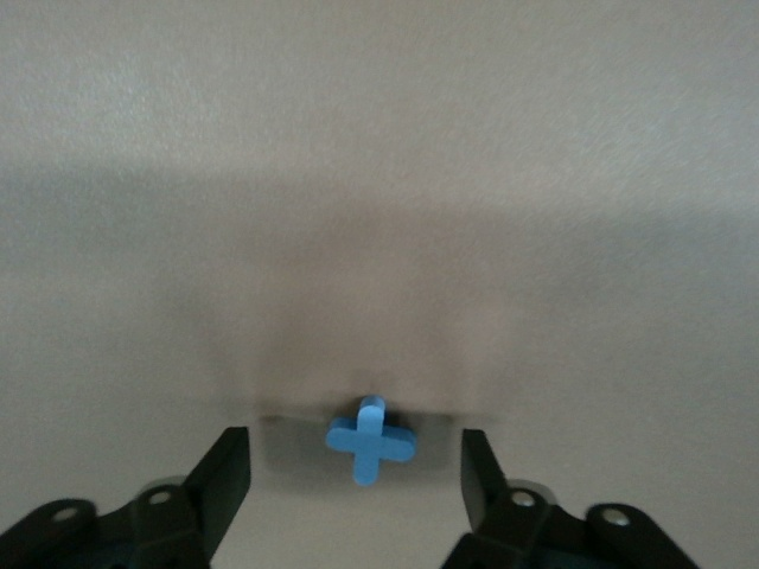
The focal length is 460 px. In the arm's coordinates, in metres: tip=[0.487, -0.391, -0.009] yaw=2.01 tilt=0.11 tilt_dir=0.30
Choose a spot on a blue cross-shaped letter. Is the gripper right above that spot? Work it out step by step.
Blue cross-shaped letter: at (371, 441)
Going straight down, the gripper lands at: (354, 463)
Error right in the picture ≈ 0.007 m
Error up in the picture ≈ 0.013 m
Picture right, in the arm's axes = (cos(yaw), sin(yaw)) = (cos(2.01), sin(2.01)) = (-0.425, 0.905)
Picture up, in the arm's axes = (-sin(yaw), cos(yaw)) = (-0.905, -0.425)
Move = error right × picture right + error up × picture up = 0.007 × (-0.425, 0.905) + 0.013 × (-0.905, -0.425) = (-0.015, 0.001) m
Goal = tip + move = (0.487, -0.391) + (-0.015, 0.001) = (0.472, -0.390) m
Length of the move = √((-0.015)² + 0.001²) = 0.015 m
Lined up (within 0.02 m)? 0.015 < 0.02, so yes
